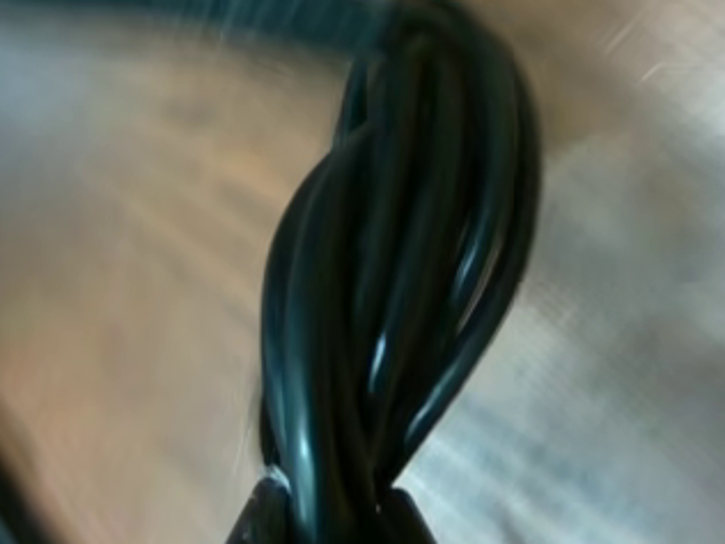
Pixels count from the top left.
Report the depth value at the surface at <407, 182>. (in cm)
10.5 cm
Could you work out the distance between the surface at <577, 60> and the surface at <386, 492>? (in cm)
15.1 cm
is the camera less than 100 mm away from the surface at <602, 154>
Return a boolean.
false
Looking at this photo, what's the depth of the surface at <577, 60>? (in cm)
20.2 cm
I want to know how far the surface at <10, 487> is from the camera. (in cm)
35.8 cm
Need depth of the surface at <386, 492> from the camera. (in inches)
3.5 in
